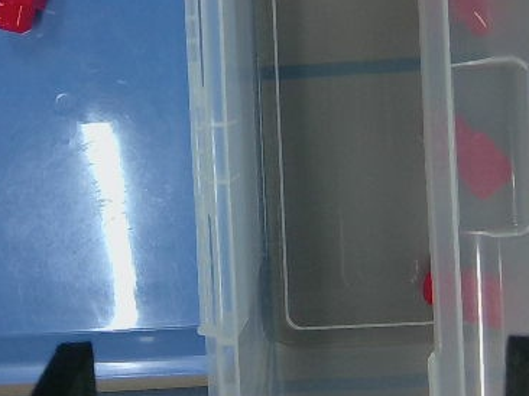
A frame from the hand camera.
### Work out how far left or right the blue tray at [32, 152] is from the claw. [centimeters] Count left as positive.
+17.1

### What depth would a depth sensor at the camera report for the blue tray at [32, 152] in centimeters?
49.6

